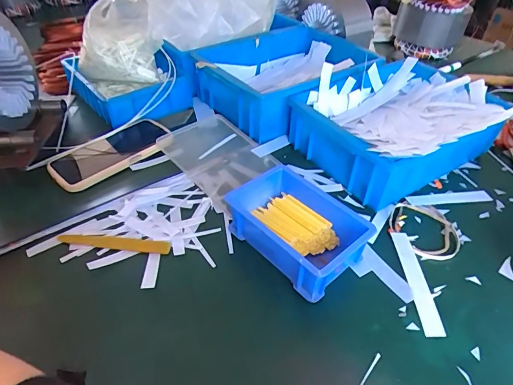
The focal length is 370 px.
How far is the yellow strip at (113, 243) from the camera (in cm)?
43.4
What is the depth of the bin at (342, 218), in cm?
42.1
